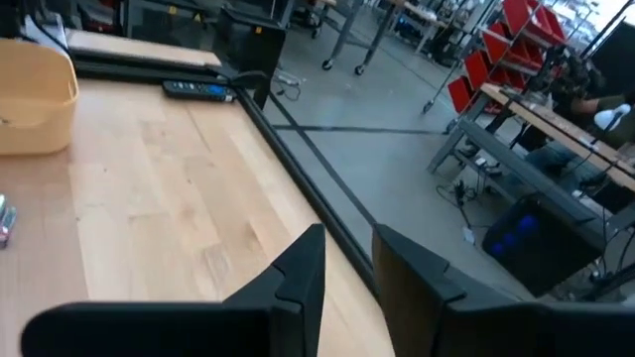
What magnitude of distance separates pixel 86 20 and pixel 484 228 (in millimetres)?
3109

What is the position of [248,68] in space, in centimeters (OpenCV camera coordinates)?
(-54.9, -87.3, 248.9)

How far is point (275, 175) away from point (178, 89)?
244 millimetres

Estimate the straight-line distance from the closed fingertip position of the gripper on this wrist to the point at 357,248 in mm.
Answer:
360

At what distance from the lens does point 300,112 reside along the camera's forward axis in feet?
8.820

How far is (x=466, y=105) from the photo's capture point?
353.1cm

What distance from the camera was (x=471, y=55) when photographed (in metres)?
3.631

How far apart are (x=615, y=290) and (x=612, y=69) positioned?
1892mm

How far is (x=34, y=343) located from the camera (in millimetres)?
35

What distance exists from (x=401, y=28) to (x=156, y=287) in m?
6.921

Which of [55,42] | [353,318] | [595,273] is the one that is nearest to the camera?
[353,318]

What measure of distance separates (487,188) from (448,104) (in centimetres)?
211.8

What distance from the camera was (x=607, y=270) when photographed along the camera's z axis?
7.362 ft

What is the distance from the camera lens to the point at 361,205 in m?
2.040

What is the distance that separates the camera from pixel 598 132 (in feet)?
6.712

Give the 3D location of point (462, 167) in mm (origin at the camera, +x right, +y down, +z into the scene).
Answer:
(1429, -135, 3163)

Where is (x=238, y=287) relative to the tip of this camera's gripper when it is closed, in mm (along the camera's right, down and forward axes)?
(-101, 102, 251)

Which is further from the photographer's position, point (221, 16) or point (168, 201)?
point (221, 16)

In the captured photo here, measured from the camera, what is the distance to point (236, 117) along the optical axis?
24.44 inches

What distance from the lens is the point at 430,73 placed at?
5.566m

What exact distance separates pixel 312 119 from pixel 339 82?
1.176 meters

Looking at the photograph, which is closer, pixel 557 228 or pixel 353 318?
pixel 353 318

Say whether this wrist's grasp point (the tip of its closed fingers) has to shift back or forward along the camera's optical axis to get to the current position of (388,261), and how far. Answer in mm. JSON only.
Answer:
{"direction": "back", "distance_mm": 24}

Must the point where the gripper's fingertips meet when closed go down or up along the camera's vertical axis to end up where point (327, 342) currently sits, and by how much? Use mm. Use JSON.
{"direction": "down", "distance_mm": 160}

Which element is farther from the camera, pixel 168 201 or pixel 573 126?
pixel 573 126

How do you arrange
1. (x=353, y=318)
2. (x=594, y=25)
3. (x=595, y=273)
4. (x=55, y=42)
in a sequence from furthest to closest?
1. (x=594, y=25)
2. (x=595, y=273)
3. (x=55, y=42)
4. (x=353, y=318)

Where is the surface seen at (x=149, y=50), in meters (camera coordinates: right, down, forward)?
(-0.357, -0.275, 0.667)
